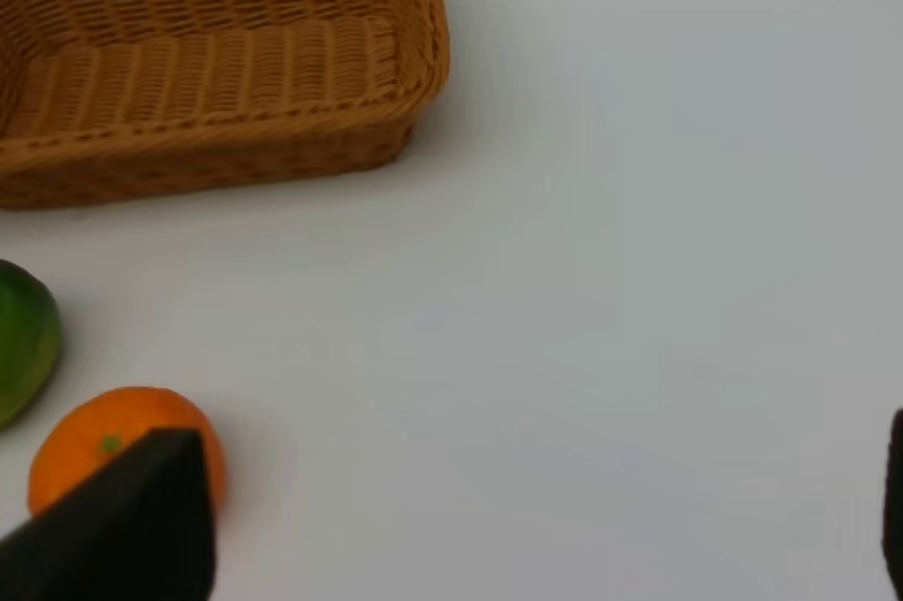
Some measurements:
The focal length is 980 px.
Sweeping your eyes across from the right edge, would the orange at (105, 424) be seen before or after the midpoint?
After.
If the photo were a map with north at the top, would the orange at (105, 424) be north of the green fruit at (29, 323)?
No.
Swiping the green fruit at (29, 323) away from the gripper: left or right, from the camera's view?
Left.
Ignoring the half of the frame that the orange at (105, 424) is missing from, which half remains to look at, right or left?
Left.
